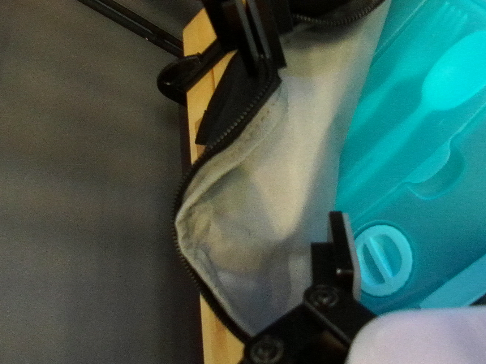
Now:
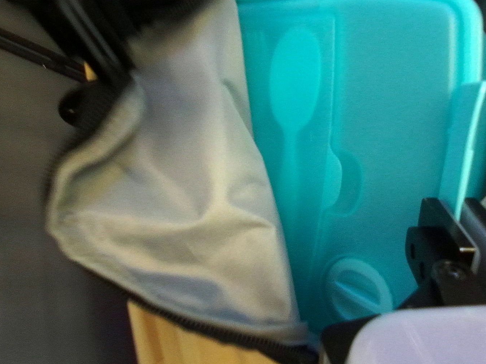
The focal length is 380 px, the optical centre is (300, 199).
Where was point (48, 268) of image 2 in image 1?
[136, 226]
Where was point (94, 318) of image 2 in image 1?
[170, 278]
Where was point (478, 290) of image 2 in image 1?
on the gripper
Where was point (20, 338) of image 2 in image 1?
[108, 286]
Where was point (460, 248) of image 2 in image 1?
on the gripper
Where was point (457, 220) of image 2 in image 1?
moved
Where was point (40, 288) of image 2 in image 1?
[128, 244]
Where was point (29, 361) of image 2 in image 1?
[115, 308]
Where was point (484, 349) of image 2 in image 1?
on the gripper
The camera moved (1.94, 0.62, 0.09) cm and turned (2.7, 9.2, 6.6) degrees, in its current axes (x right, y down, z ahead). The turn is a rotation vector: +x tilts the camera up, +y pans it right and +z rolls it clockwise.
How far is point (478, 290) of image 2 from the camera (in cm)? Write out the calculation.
In image 1: it moves with the camera, so can't triangulate
Depth by eye ≈ 10.7 cm
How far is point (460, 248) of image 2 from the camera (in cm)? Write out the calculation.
In image 1: it moves with the camera, so can't triangulate
Depth by eye ≈ 12.0 cm
